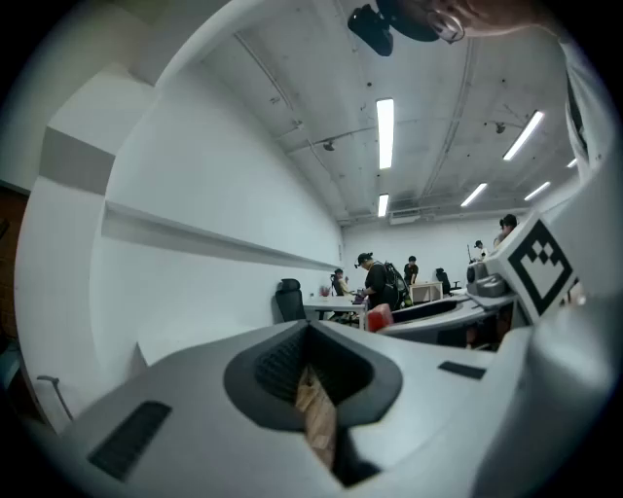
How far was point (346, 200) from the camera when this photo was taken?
4.138m

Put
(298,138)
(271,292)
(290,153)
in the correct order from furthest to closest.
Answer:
(290,153)
(298,138)
(271,292)

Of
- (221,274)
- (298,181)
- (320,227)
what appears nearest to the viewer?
(221,274)

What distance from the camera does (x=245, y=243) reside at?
4.331 ft

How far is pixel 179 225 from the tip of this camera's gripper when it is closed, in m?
1.076

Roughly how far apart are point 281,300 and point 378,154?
3174 mm

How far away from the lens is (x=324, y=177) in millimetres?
2985

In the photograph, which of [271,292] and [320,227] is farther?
[320,227]

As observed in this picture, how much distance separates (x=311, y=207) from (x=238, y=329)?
2489 mm

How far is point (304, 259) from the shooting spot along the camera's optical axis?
242.2cm

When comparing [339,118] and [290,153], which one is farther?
[290,153]

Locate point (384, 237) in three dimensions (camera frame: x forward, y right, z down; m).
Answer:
(5.146, 2.731, -0.435)

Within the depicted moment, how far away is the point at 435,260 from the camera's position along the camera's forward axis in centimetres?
429.4

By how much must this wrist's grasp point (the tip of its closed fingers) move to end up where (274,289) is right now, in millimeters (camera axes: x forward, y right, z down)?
(1643, -481, 445)

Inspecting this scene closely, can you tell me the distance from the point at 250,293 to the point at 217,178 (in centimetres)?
109.5

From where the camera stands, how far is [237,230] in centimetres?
113.8

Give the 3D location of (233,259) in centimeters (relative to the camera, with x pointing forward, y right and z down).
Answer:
(124.6, -72.3, 9.0)

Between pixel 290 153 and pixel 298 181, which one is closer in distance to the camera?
pixel 290 153

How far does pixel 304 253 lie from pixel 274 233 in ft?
2.626

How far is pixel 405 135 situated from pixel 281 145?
225.3 centimetres

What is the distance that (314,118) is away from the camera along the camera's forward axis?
1.688 meters

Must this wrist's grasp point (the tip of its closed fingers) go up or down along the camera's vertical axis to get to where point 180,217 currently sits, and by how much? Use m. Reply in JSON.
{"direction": "up", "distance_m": 0.249}

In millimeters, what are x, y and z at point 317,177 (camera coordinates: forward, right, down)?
(2965, 124, -1554)

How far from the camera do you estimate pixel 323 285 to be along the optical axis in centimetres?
349.3

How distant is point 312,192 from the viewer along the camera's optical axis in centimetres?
317.9

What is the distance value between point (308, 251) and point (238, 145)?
1804 mm

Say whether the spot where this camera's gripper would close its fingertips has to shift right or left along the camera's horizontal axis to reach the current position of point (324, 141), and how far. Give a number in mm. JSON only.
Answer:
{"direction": "right", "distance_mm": 172}
